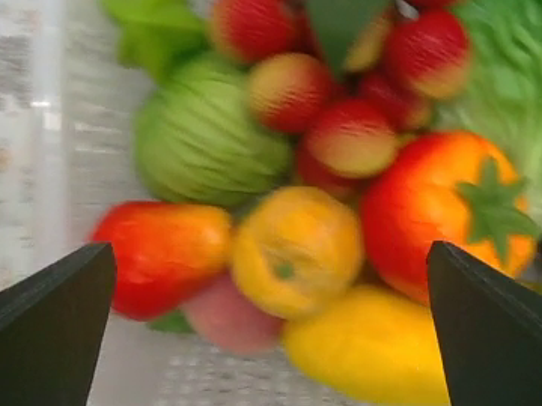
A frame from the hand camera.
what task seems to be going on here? probably picking up fruits and vegetables
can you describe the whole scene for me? a pile of colorful fruits and vegetables, possibly toy ones, sits on a pale surface that looks like a basket or bin. there's a big red-orange tomato with a green top, a cluster of small red and yellow fruits, a round green piece and some yellow and orange ones. two dark gripper fingers poke in from the lower corners, and the image is a bit blurry.
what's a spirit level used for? it's used to check whether a surface is perfectly horizontal or vertical.
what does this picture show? it's a blurry close-up of a gripper over a heap of bright red, yellow, orange and green fruits and vegetables.
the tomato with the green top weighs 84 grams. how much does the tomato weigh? the tomato weighs 84 grams.
if the hand moves 0.03 metres straight ahead, does it still fall short of the yellow-orange fruit at [297, 250]
Return a boolean. True
Forward gap along the gripper's pointing direction between gripper tips and the tomato at [447, 208]? I need it in m. Reply in plain English. Measured along the approach axis, the fingertips are short of the tomato at [447, 208] by 0.066 metres.
